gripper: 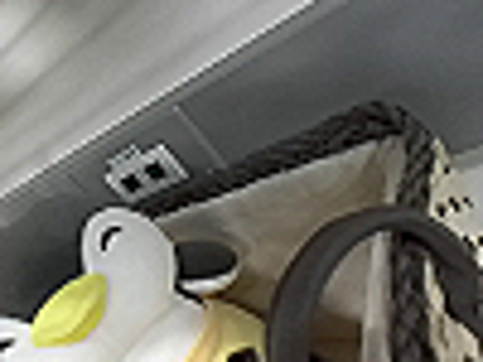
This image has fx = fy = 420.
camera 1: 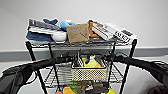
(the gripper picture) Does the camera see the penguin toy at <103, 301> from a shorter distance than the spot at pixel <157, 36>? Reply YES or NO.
YES
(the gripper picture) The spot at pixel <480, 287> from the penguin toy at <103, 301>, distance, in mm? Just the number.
159
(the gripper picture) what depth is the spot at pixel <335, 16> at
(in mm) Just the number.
255
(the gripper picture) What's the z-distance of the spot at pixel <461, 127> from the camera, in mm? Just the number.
282
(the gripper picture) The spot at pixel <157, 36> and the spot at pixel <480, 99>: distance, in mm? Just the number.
222
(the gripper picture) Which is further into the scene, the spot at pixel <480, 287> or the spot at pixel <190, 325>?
spot at pixel <190, 325>
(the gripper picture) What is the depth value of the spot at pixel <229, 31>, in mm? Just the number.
305
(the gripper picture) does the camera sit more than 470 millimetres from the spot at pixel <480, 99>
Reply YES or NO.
NO
